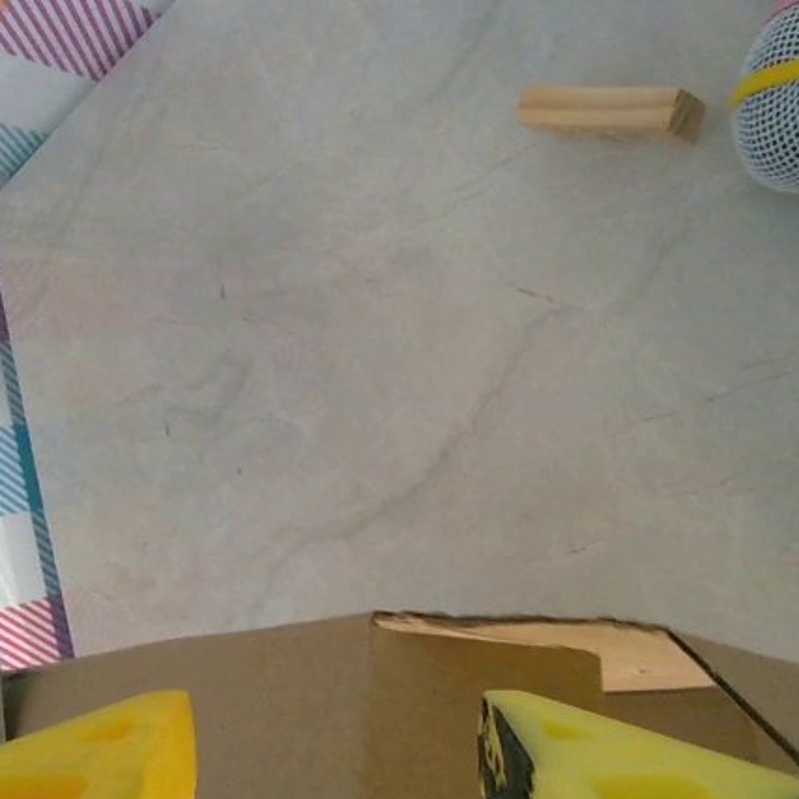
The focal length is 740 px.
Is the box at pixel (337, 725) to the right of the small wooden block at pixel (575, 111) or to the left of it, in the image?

left

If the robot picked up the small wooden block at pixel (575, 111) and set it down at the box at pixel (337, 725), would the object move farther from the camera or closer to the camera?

closer

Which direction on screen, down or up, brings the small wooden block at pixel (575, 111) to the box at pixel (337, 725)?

down

